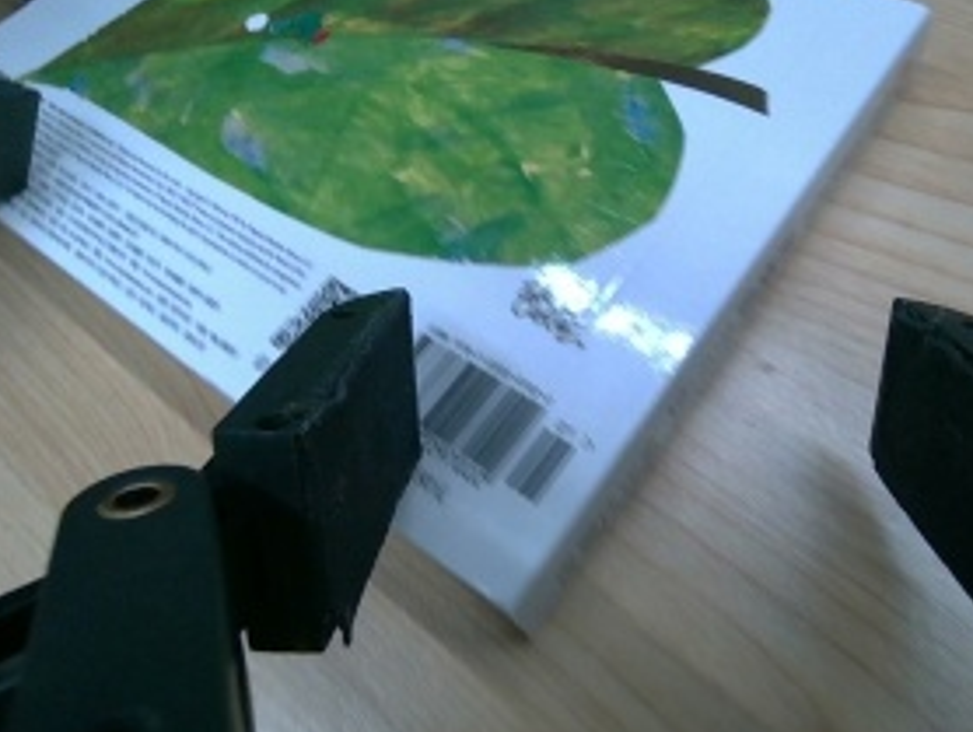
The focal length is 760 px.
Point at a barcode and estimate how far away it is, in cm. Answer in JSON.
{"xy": [477, 415], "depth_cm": 9.8}
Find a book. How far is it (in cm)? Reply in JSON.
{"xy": [509, 106], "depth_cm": 13.7}
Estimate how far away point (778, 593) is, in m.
0.106
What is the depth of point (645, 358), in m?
0.099
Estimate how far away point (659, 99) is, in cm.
13.4
